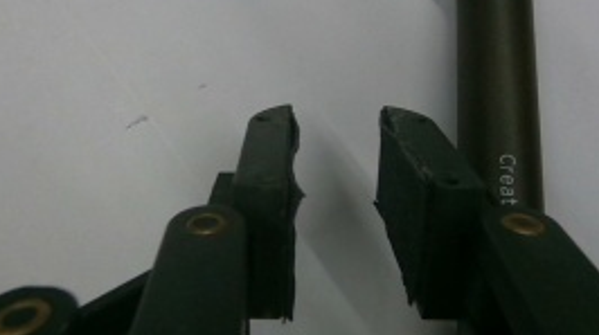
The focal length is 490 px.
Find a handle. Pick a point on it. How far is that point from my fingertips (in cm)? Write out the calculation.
Where the fingertips would meet: pixel (335, 147), depth: about 11.2 cm
Handle: pixel (498, 102), depth: about 11.3 cm
Forward = object depth - fingertip depth = 11.3 - 11.2 = 0.1 cm
Right of the fingertips: about 3.8 cm
Down from the fingertips: about -1.0 cm
Straight-line distance = sqrt(forward^2 + right^2 + down^2) = sqrt(0.1^2 + 3.8^2 + (-1.0)^2) = 3.9 cm
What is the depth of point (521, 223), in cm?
6.8
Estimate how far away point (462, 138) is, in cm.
11.6
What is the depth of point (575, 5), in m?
0.137
